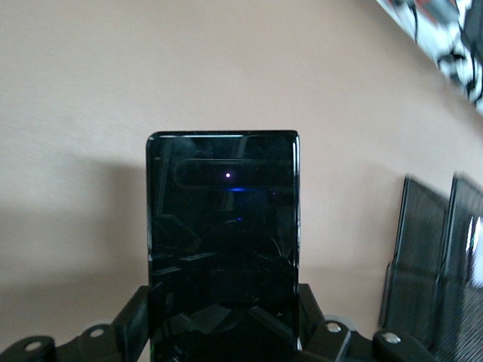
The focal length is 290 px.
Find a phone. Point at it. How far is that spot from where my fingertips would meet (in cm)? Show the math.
Where the fingertips would meet: pixel (225, 294), depth ≈ 16.4 cm
Phone: pixel (223, 210), depth ≈ 13.4 cm
Forward = object depth − fingertip depth = 13.4 − 16.4 = -3.0 cm
Right of the fingertips ≈ 0.1 cm
Down from the fingertips ≈ -5.0 cm
Straight-line distance = √(forward² + right² + down²) = √((-3.0)² + 0.1² + (-5.0)²) = 5.8 cm
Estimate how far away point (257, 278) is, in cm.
13.5
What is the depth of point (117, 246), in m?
0.219
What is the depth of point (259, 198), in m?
0.134
